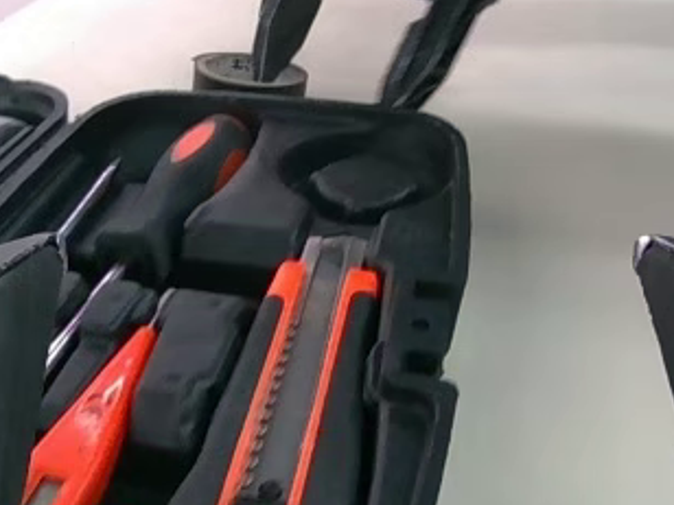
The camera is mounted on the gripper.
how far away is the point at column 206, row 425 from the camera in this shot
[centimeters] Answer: 20.7 cm.
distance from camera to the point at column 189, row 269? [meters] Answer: 0.256 m.
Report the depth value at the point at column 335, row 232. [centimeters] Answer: 26.6 cm.
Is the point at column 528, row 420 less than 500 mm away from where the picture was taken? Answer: Yes.
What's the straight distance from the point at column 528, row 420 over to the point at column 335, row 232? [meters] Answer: 0.081 m.
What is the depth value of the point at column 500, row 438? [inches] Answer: 8.6 in.
